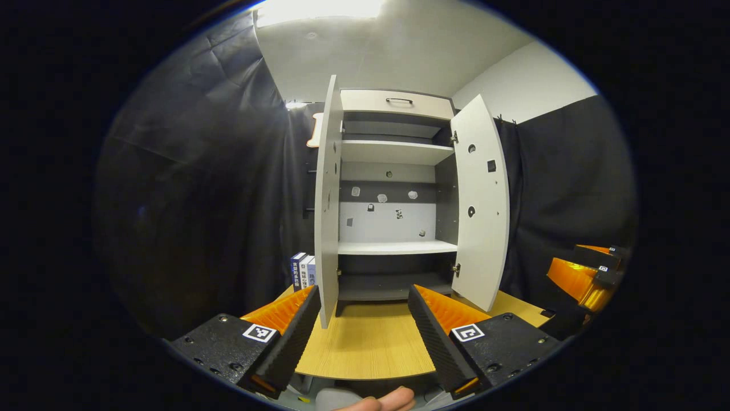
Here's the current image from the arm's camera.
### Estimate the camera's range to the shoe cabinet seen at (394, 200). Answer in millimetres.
814 millimetres

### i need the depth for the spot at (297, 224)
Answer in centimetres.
100.2 centimetres

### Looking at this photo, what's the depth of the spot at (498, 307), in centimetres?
51.1 centimetres

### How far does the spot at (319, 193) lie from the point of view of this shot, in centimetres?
35.9 centimetres

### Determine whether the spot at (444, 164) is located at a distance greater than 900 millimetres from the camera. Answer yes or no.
No

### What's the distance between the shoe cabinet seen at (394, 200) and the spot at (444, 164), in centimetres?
28.6 centimetres

